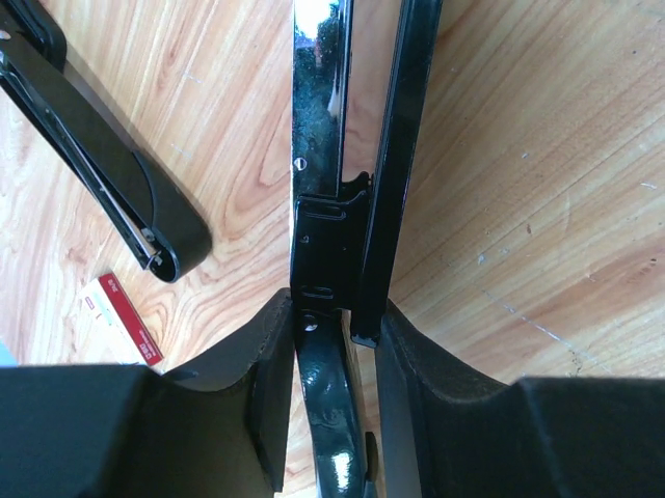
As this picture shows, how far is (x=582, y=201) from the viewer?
4.42 inches

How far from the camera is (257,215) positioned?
0.595ft

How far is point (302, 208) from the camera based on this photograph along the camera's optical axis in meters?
0.118

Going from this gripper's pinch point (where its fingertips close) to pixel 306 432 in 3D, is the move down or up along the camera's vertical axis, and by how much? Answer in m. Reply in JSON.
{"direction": "down", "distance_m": 0.080}

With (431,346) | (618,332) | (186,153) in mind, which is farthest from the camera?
(186,153)

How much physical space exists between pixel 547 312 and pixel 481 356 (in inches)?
1.17

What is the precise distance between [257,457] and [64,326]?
363 mm

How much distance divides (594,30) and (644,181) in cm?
4.0

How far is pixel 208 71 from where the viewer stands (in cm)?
16.7

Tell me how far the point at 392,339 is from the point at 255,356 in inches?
1.32

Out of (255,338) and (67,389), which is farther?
(255,338)

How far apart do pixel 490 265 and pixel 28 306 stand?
43.4 cm

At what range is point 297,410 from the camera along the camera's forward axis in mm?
218

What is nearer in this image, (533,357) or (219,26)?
(533,357)

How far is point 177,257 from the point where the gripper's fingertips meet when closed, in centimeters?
8.2

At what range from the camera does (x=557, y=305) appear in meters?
0.126

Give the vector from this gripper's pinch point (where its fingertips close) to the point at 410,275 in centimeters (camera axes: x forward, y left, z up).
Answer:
(0.1, -2.7, 1.0)

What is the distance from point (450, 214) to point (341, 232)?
0.040 m

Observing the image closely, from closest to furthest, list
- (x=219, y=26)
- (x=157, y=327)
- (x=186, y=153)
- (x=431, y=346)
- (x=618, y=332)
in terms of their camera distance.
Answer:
(x=431, y=346)
(x=618, y=332)
(x=219, y=26)
(x=186, y=153)
(x=157, y=327)

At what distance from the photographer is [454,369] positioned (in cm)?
8.1

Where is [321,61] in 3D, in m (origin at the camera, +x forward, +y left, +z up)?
(0.104, 0.004, 0.049)

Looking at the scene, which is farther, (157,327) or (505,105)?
(157,327)

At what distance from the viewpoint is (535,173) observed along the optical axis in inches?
4.58

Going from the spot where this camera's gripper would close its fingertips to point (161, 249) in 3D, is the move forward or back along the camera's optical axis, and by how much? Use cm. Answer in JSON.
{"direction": "forward", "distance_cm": 3.7}

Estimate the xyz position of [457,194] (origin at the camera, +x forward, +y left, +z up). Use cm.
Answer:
(13.0, -3.8, 1.9)

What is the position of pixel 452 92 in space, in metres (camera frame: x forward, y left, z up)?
(0.120, -0.034, 0.048)

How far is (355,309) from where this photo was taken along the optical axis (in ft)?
0.407
